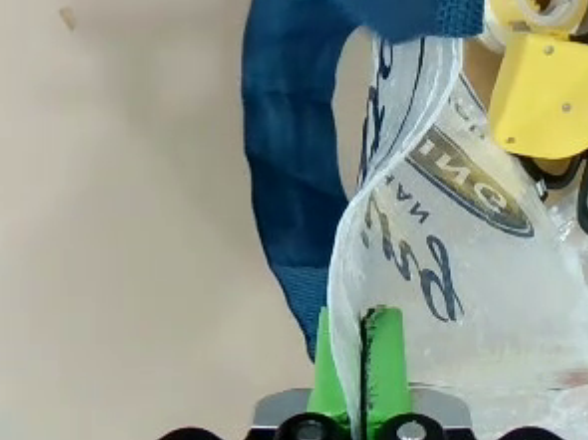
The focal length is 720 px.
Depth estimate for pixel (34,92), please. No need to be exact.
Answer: about 0.35m
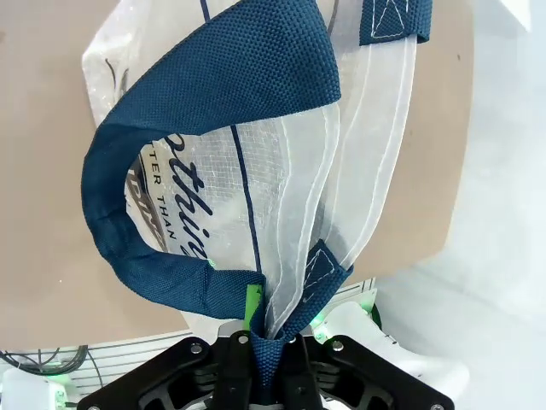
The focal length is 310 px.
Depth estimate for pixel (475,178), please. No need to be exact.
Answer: about 0.63m
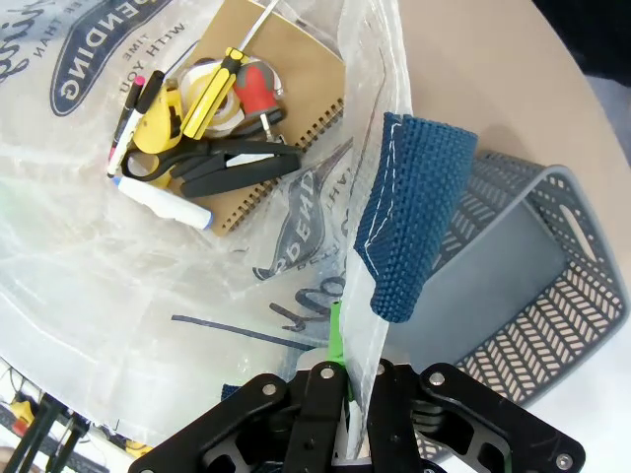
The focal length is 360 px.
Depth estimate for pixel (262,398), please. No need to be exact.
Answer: about 0.09m
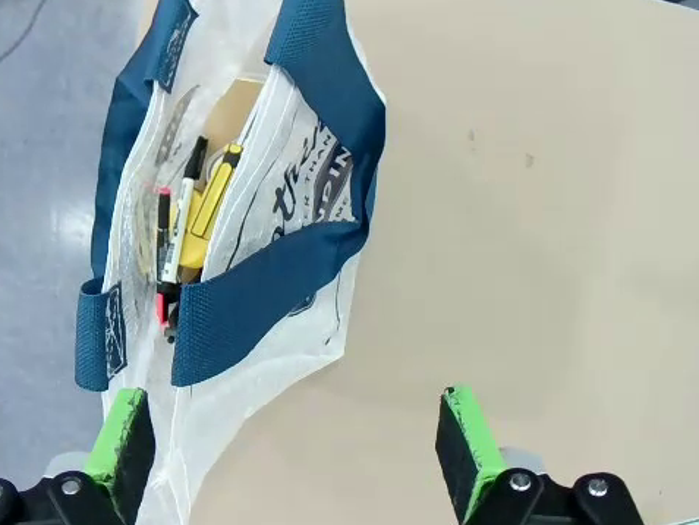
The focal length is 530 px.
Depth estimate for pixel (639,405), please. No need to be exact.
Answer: about 0.51m
